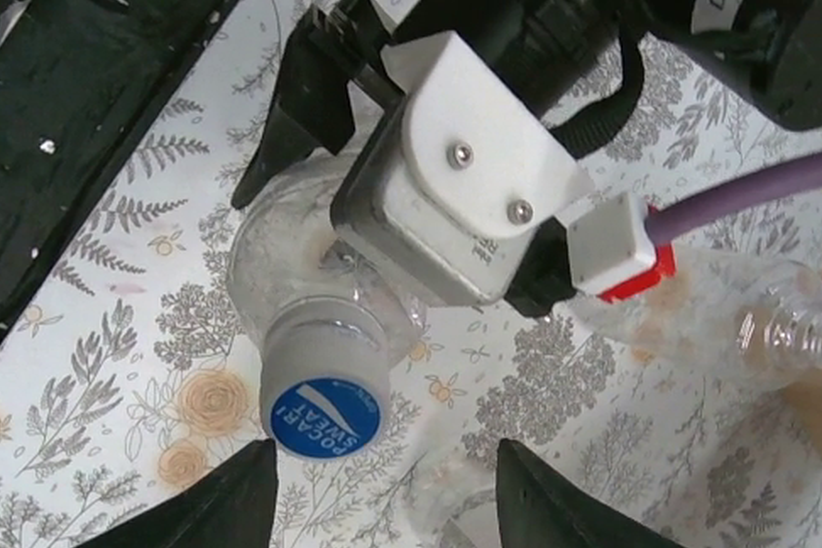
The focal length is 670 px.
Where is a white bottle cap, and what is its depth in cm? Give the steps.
Position in the image: (325, 388)
Edge pixels: (325, 298), (325, 459)
Size in the image = 459 - 298 = 161 px
Actual size ≈ 3.8 cm
Depth = focal length * actual size / size in the image = 670 * 3.8 / 161 = 15.8 cm
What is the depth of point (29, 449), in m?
0.353
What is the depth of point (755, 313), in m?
0.323
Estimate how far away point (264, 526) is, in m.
0.133
